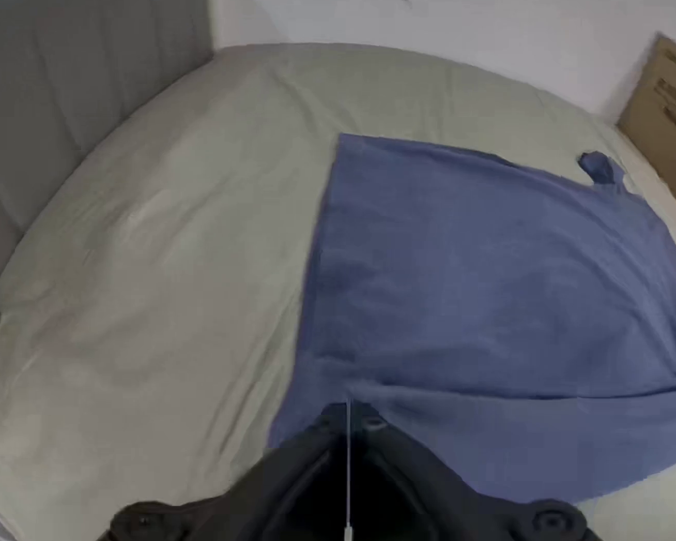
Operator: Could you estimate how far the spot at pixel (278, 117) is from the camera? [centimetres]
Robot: 41.1
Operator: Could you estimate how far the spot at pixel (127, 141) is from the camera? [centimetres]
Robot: 39.8
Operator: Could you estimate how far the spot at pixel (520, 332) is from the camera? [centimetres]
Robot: 21.6
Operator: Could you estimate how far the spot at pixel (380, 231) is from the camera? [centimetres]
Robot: 27.4
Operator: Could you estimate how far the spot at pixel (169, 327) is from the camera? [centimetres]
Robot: 21.0
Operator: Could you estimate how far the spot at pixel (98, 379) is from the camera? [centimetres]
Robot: 17.7
